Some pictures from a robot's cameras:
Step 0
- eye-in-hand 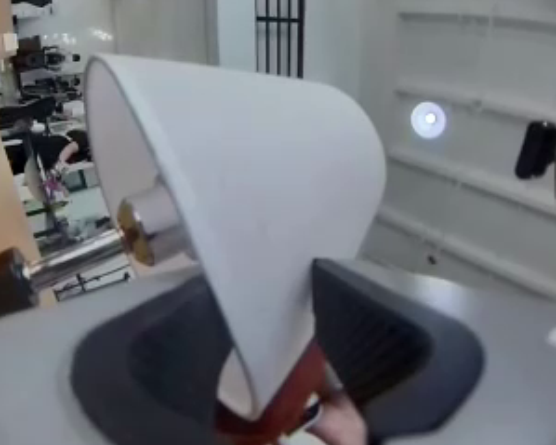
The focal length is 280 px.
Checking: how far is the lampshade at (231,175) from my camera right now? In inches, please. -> 3.4 inches
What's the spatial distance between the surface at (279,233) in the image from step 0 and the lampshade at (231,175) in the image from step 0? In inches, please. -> 1.1 inches
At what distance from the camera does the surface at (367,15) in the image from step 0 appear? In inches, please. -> 132.0 inches
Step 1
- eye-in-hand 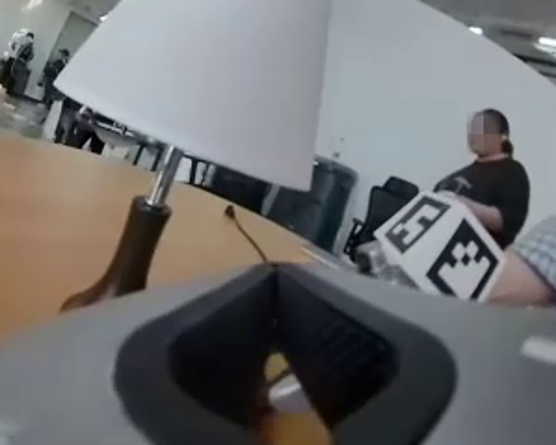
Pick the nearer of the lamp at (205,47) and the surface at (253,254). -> The lamp at (205,47)
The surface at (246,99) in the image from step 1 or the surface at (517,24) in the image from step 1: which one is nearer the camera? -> The surface at (246,99) in the image from step 1
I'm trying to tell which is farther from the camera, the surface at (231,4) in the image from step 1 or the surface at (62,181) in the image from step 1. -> The surface at (62,181) in the image from step 1
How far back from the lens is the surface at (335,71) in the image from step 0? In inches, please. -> 138.7 inches
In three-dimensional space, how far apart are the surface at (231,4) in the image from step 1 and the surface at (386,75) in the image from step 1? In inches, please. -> 117.5 inches
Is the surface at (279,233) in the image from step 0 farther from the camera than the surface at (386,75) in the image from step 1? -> No
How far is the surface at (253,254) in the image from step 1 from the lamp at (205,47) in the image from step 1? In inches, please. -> 19.6 inches
